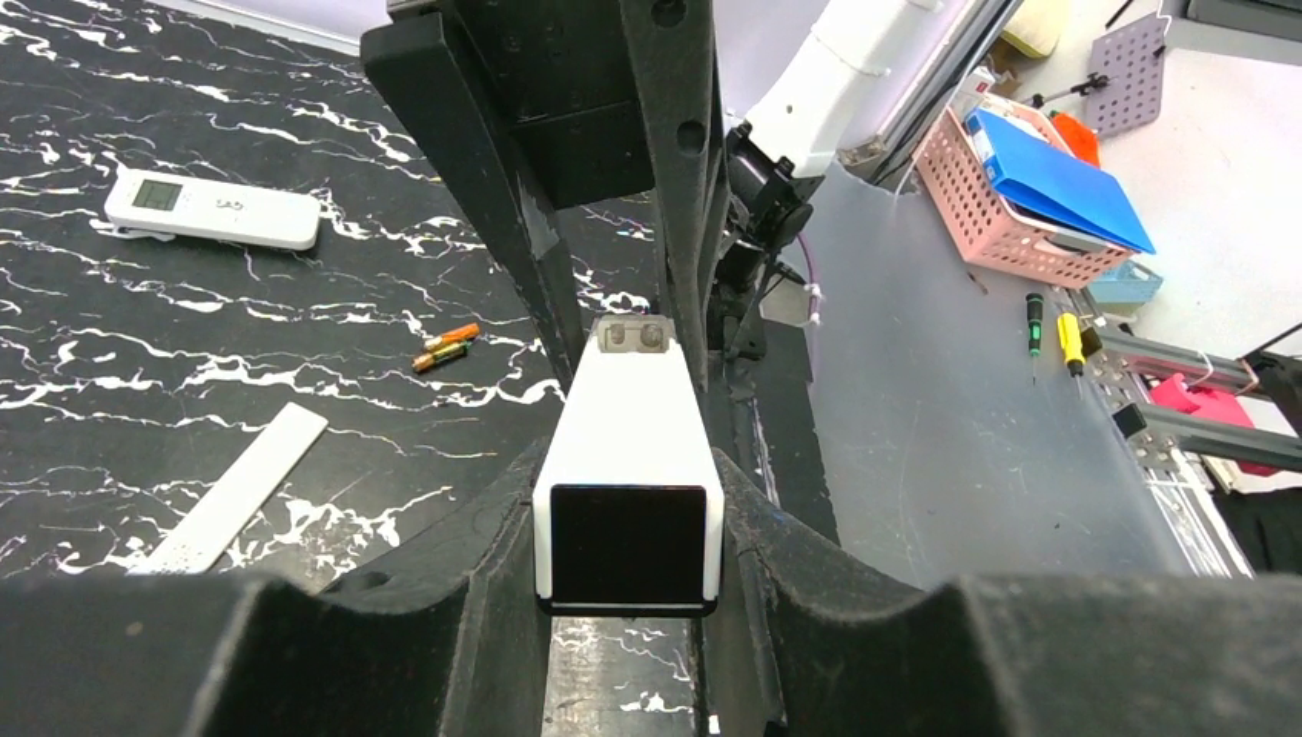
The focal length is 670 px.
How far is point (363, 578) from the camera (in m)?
0.07
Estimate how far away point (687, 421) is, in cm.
12.6
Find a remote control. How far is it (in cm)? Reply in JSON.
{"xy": [214, 209], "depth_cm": 47.5}
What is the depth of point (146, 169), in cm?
50.2
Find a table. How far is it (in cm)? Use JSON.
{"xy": [384, 423], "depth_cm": 44.4}
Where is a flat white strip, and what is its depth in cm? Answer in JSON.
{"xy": [232, 489], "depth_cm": 38.6}
